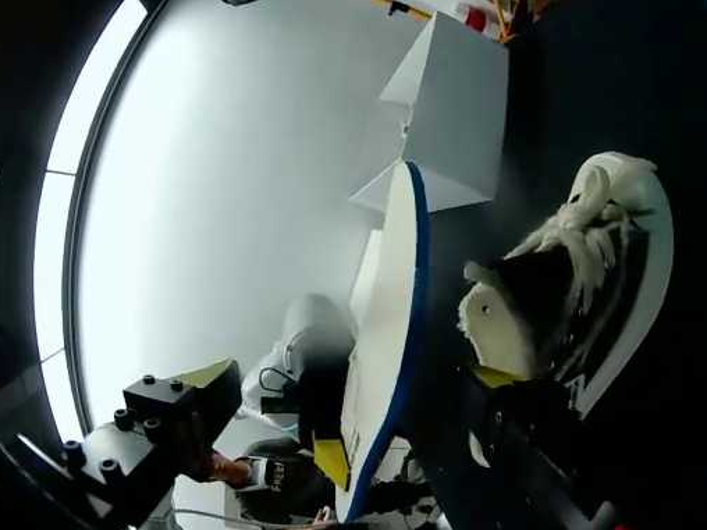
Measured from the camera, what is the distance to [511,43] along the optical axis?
33.6 centimetres

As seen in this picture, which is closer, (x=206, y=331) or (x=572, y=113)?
(x=572, y=113)

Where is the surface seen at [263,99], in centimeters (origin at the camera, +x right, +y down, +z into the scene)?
(-49.6, -92.1, 139.0)

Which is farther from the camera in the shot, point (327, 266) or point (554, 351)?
point (327, 266)

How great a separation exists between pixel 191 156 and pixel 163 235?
484mm

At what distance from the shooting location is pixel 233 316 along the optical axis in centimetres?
155.8

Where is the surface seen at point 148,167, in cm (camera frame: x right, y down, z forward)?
(-122.1, -58.1, 136.4)

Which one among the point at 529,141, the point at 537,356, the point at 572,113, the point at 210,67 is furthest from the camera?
the point at 210,67

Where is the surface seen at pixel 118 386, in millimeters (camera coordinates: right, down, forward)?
(-1659, 866, 1448)

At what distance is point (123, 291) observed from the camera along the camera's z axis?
1.422 metres

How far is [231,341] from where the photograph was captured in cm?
157.4

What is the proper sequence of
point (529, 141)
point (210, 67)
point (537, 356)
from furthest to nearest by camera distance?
point (210, 67) → point (529, 141) → point (537, 356)

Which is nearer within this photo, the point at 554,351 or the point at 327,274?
the point at 554,351

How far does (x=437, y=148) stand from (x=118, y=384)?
7.581 ft

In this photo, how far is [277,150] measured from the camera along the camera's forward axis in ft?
4.786

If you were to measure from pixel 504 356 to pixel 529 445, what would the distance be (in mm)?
148

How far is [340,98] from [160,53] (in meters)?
1.327

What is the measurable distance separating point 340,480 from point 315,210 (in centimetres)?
147.3

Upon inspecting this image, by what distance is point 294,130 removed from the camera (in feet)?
4.750

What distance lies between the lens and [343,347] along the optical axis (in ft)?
1.034

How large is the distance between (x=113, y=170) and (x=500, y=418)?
211.3 centimetres

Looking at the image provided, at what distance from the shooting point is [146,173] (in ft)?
4.487

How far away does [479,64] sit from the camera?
0.335m
